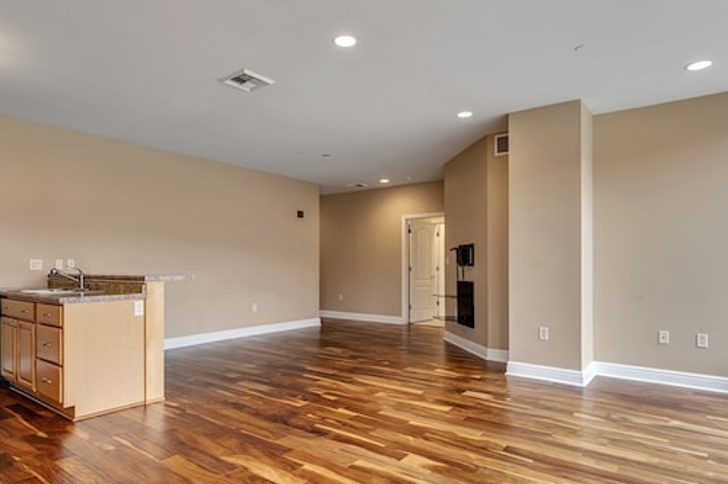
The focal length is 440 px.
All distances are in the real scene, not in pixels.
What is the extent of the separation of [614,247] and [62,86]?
519 centimetres

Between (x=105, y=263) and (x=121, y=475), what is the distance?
3.46 m

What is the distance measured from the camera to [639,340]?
4.27 meters

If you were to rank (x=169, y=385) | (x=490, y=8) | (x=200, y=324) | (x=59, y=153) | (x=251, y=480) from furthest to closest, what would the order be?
(x=200, y=324) → (x=59, y=153) → (x=169, y=385) → (x=490, y=8) → (x=251, y=480)

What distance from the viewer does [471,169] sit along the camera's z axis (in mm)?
5648

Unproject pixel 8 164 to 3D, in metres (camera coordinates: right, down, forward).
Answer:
(-3.57, -0.78, 4.31)

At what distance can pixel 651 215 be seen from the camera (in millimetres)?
4269

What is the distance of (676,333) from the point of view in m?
4.11

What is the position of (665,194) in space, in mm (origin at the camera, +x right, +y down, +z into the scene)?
(2802, -429, 4221)

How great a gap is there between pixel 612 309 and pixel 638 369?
60 cm

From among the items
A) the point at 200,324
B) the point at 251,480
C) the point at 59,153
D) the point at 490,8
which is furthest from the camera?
the point at 200,324

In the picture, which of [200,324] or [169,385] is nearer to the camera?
[169,385]

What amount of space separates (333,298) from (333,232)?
137 centimetres

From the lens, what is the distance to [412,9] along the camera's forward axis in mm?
2621

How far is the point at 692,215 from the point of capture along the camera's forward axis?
4108 mm

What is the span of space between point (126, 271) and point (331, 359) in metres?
2.71

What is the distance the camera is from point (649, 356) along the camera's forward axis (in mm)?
4222

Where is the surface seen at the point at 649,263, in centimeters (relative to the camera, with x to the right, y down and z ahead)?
(270, 21, 426)

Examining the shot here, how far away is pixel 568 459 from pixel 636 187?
296 cm

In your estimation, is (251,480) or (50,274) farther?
(50,274)

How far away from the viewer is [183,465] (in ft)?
7.55

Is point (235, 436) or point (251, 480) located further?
point (235, 436)

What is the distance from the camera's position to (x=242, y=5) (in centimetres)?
255
